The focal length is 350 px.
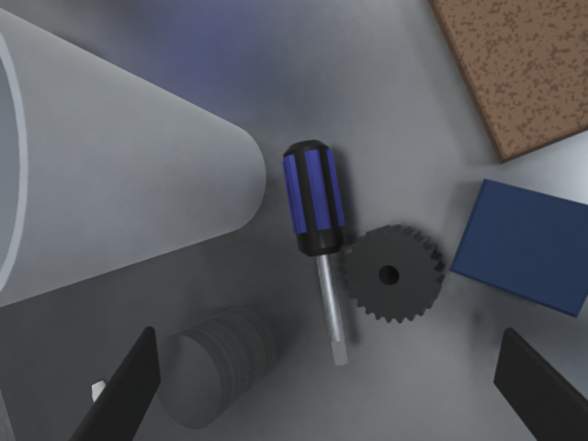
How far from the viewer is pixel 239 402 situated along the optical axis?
18.2 cm

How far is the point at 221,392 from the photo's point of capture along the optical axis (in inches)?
5.23

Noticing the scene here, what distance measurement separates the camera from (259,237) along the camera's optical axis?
0.559 feet

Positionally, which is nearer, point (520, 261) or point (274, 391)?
point (520, 261)

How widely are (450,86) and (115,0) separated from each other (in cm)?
19.9

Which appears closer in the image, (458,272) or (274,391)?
(458,272)

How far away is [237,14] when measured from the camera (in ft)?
0.554

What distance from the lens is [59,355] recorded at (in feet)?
0.851

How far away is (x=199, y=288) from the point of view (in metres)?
0.191

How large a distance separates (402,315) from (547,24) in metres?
0.097

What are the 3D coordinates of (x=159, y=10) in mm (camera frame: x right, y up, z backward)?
(-73, 115, -192)

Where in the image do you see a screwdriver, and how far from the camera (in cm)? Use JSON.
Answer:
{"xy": [318, 222], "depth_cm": 13.4}

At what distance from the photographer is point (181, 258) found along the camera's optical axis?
0.196 m

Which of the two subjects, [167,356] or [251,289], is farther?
[251,289]

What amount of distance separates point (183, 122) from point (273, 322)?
0.330 ft

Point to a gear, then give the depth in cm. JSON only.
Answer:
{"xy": [381, 281], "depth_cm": 12.8}

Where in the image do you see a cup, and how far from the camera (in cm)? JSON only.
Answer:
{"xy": [106, 166], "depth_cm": 8.5}

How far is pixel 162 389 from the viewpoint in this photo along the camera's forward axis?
0.485 feet

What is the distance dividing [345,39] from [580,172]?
0.097 m

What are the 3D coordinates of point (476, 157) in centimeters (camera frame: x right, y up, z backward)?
(6.5, 2.2, -12.5)

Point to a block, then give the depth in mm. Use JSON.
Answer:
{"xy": [527, 246], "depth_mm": 104}
